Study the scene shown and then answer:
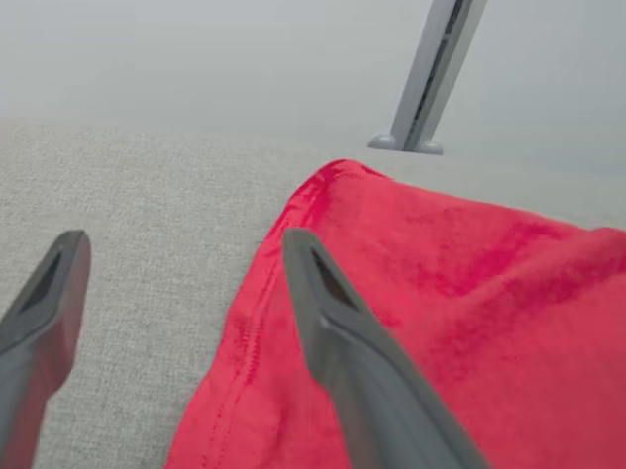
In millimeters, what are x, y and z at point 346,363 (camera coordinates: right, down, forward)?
(5, 20, 78)

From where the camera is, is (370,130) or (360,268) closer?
(360,268)

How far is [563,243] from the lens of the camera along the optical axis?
23.8 cm

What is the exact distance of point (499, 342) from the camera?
0.21m

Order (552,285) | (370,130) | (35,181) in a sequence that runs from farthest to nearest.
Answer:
(370,130), (35,181), (552,285)

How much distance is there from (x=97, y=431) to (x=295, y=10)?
0.65 meters

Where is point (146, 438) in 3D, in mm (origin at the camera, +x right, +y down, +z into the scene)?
(-63, 79, 179)

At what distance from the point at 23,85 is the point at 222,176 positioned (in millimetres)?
556

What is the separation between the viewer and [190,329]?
224 millimetres

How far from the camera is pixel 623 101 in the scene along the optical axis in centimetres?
81.6

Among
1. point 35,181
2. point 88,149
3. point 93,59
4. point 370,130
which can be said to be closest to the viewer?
point 35,181

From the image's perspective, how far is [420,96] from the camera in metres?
0.79

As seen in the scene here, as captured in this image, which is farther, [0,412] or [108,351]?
[108,351]

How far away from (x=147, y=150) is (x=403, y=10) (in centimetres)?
48.8

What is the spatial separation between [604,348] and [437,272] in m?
0.07

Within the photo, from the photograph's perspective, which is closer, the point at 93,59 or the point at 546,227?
the point at 546,227

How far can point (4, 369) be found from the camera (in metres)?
0.07

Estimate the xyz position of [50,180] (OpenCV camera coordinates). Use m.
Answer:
(-0.181, -0.037, 0.306)

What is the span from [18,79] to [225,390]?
72.2 cm

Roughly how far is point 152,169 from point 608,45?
709mm

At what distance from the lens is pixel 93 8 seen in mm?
639

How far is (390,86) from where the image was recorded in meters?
0.77

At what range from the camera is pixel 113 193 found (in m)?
0.31
